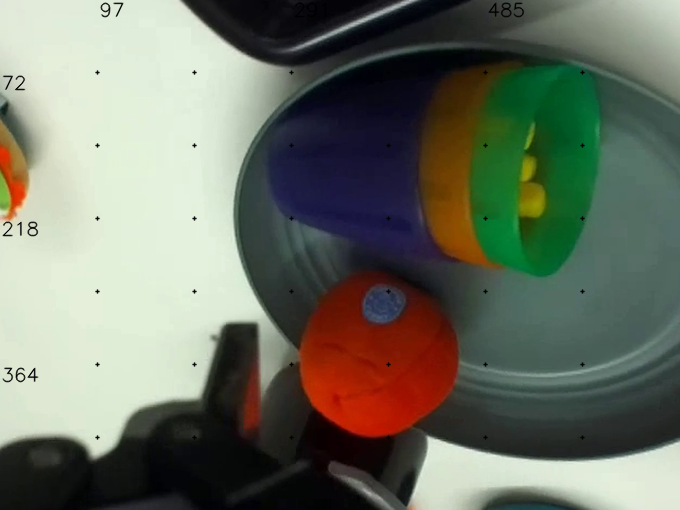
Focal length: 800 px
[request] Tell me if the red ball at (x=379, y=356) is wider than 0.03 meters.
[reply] Yes.
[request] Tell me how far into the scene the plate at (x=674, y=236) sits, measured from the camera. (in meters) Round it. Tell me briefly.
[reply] Maybe 0.34 meters.
